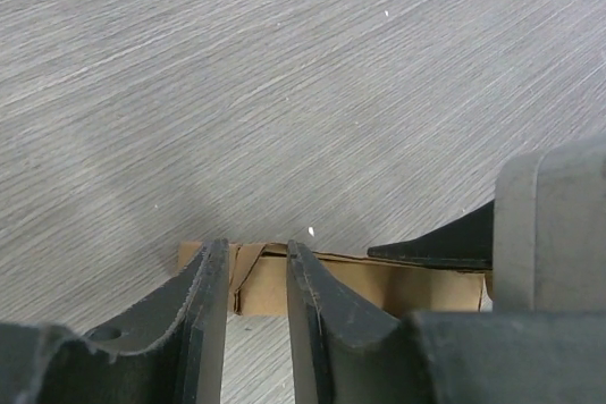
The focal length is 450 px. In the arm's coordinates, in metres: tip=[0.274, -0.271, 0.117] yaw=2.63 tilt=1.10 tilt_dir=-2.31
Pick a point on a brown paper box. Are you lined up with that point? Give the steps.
Brown paper box: pixel (400, 289)
Where the gripper would land if lowered vertically: (238, 253)
Gap right in the picture ≈ 0.074 m
Gap up in the picture ≈ -0.015 m
Picture right, in the arm's axes = (cos(yaw), sin(yaw)) = (cos(2.63), sin(2.63)) = (-0.872, 0.490)
Picture up, in the arm's axes = (-sin(yaw), cos(yaw)) = (-0.490, -0.872)
Move = gap right × picture right + gap up × picture up = 0.074 × (-0.872, 0.490) + (-0.015) × (-0.490, -0.872) = (-0.057, 0.049) m
Goal = tip + move = (0.274, -0.271) + (-0.057, 0.049) = (0.217, -0.222) m
Length of the move = √((-0.057)² + 0.049²) = 0.075 m
Lined up (within 0.02 m)? 0.075 ≥ 0.02, so no
